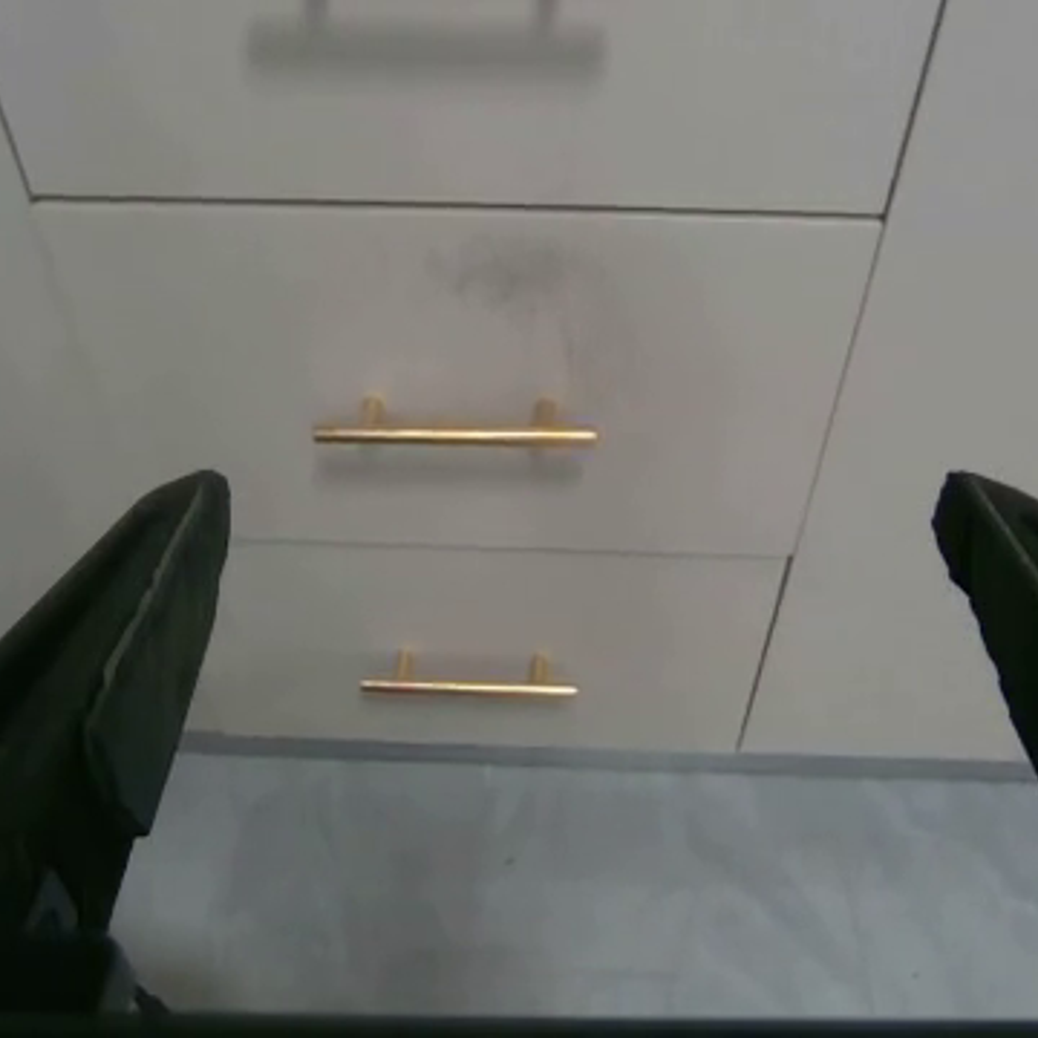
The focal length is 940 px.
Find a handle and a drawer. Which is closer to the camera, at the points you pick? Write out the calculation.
Handle: pixel (382, 687), depth ≈ 68.9 cm
Drawer: pixel (624, 102), depth ≈ 40.4 cm
Depths: 40.4 < 68.9
Closer to the camera: drawer
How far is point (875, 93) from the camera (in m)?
0.398
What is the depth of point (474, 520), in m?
0.586
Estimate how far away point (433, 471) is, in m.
0.559
